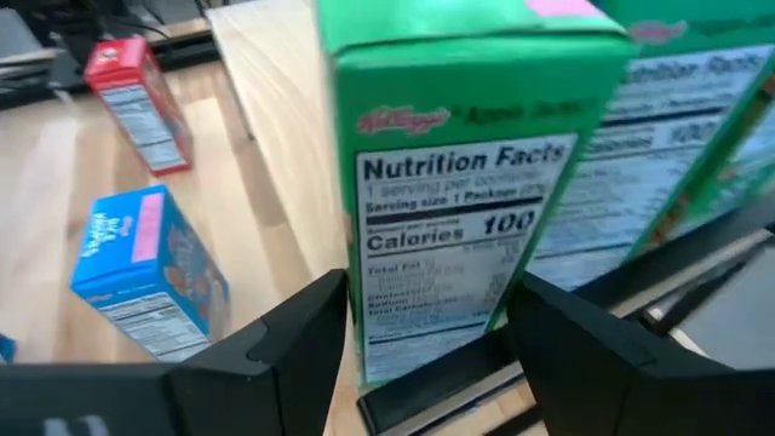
Question: Does the TCP fall short of the blue box at (6, 344) after 10 cm along its heading? (Y/N)
Answer: Y.

Question: By how much, and which way, is the blue box at (6, 344) off to the side of the gripper?
Answer: 31.2 cm left.

Question: Distance and direction, both horizontal and vertical, from the gripper's aim to the green cereal box at (472, 82)?
Answer: 0.0 cm right, then 5.4 cm up.

Question: wrist camera: gripper needs up or down to point at the blue box at (6, 344)?
Answer: Down.

